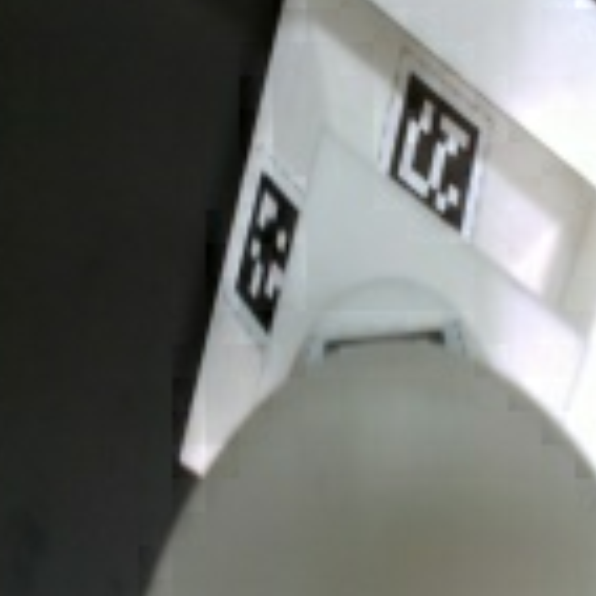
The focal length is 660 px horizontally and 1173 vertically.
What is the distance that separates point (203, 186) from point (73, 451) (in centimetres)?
6.2

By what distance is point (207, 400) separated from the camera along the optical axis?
19.2cm

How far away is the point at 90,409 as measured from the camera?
206 mm

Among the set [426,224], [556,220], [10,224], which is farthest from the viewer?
[10,224]

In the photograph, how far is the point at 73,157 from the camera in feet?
0.64

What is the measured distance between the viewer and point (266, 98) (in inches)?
7.14

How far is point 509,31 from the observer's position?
0.15 meters

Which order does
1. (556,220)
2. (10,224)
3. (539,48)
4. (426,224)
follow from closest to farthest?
(426,224), (539,48), (556,220), (10,224)

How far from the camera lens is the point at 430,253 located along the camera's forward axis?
0.420ft

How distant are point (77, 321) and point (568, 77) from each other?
0.466ft

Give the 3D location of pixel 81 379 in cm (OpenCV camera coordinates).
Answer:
(-6.5, 1.4, 20.5)

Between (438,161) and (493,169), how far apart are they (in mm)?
16

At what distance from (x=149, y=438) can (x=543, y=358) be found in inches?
4.84

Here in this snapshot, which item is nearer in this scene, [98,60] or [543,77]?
[543,77]

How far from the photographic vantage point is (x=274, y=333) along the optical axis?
132 millimetres

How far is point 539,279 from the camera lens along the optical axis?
18.0 cm

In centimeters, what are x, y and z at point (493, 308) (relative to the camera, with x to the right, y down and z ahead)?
(3.9, 0.1, 12.9)

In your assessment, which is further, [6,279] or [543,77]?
[6,279]

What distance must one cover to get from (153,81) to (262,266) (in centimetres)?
4.4

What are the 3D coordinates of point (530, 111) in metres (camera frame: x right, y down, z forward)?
(0.056, -0.026, 0.158)

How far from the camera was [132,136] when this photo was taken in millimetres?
194

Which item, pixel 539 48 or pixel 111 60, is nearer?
pixel 539 48

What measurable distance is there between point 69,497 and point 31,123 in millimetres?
64
